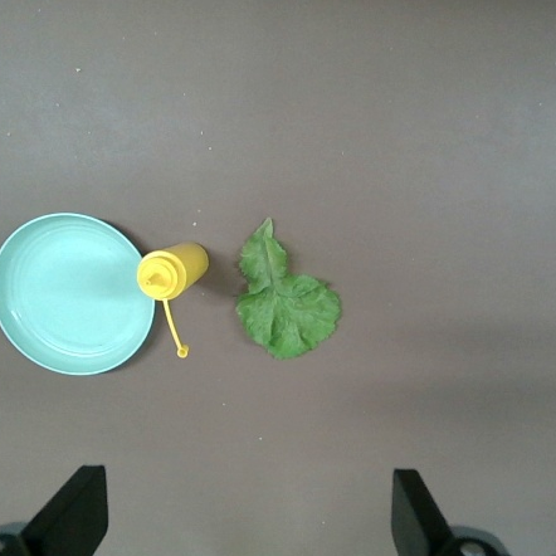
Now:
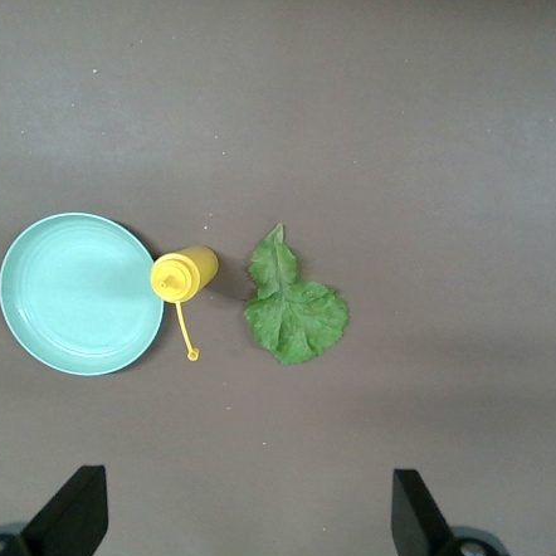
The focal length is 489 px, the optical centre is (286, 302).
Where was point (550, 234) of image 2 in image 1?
[543, 220]
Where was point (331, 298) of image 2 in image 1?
[323, 291]
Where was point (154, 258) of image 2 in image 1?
[142, 256]
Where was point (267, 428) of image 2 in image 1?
[263, 423]
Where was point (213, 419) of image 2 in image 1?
[208, 416]
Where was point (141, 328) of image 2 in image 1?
[134, 327]
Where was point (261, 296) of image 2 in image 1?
[252, 291]
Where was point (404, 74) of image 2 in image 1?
[389, 63]
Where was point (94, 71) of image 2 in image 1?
[78, 70]
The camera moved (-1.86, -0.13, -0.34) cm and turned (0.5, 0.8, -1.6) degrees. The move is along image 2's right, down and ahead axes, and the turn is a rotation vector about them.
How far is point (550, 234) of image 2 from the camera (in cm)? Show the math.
Same point in image 1: (543, 220)
Lens distortion: small
Without the rotation = (543, 220) rotated by (-0.5, -0.8, 1.6) degrees = (536, 232)
Shift in x = 536 - 550 = -14 px
Pixels from centre = 536 - 286 = 250 px
Depth = (focal length · move right - pixels from centre · move ahead) / shift = (489 · (-1.86) - 250 · (-0.34)) / (-14) = (-909.54 - (-85)) / (-14) = -824.54 / (-14) = 58.9 cm
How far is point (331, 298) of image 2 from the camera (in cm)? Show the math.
Same point in image 1: (323, 291)
Lens distortion: small
Without the rotation = (323, 291) rotated by (-0.5, -0.8, 1.6) degrees = (316, 296)
Shift in x = 316 - 331 = -15 px
Pixels from centre = 316 - 286 = 30 px
Depth = (focal length · move right - pixels from centre · move ahead) / shift = (489 · (-1.86) - 30 · (-0.34)) / (-15) = (-909.54 - (-10.2)) / (-15) = -899.34 / (-15) = 60.0 cm
